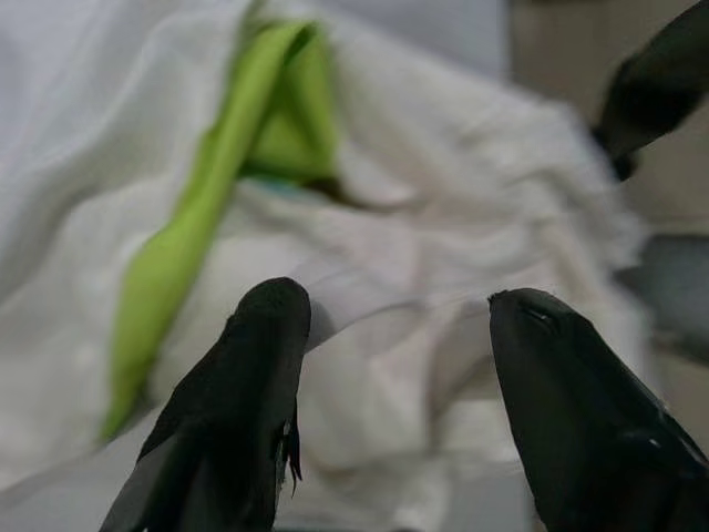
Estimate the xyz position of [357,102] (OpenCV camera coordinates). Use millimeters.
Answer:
(0, -52, 142)

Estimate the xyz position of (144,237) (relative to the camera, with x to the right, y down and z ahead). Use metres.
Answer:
(-0.062, -0.009, 0.133)

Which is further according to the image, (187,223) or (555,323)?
(187,223)

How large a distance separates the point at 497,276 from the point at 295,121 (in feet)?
0.252

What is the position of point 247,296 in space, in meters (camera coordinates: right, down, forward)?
(-0.022, 0.006, 0.094)

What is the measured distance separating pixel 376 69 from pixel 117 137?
0.080 meters

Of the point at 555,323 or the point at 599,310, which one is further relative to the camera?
the point at 599,310

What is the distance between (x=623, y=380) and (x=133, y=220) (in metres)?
0.129

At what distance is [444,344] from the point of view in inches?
4.57

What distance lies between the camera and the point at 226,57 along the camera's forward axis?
0.130 metres

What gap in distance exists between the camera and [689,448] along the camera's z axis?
61 mm

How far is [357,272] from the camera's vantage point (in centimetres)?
12.5

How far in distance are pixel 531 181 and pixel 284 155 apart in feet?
0.266

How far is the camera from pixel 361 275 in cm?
12.4

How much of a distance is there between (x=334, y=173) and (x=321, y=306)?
45mm

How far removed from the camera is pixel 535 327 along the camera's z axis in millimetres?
82

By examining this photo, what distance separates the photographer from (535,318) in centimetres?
8.3

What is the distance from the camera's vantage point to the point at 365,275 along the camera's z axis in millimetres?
125

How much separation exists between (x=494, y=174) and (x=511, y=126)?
19 millimetres

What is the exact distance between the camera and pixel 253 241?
0.432 feet

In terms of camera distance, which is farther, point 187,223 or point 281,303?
point 187,223
